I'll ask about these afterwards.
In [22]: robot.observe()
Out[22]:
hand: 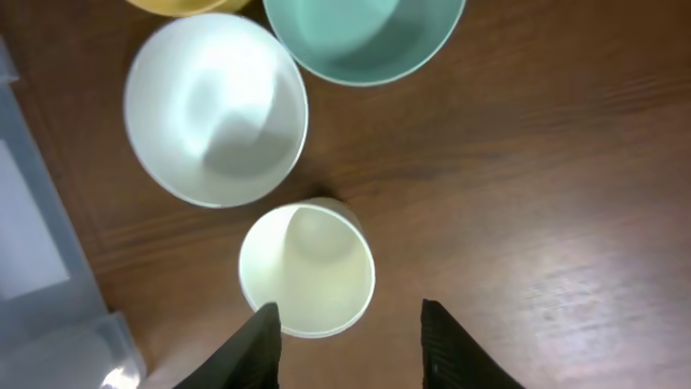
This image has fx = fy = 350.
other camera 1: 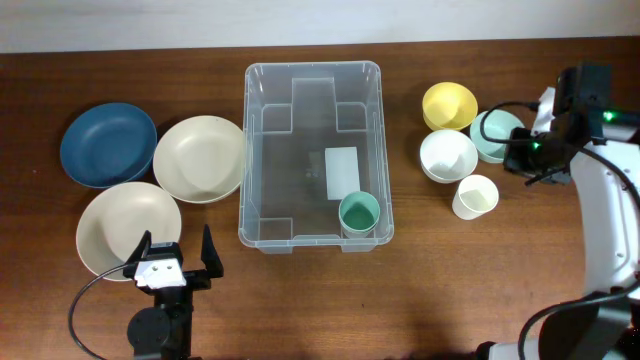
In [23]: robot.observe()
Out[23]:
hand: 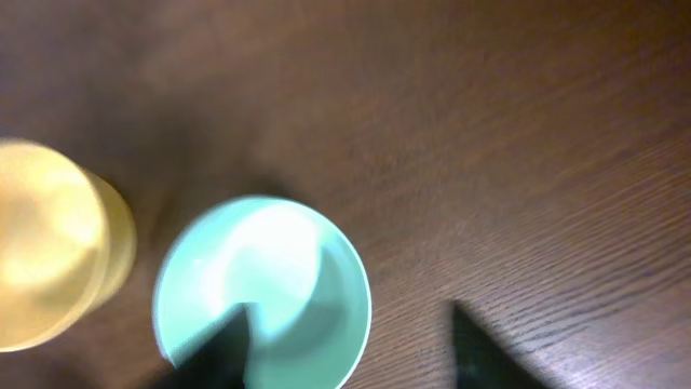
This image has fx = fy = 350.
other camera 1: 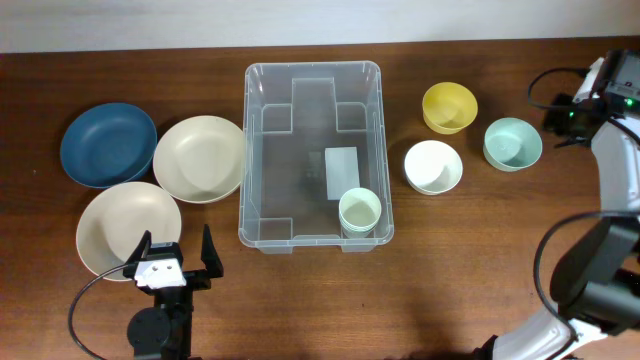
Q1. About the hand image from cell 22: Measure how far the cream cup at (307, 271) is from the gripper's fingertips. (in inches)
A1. 6.6 inches.

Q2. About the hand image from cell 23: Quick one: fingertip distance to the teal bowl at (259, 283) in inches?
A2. 6.1 inches.

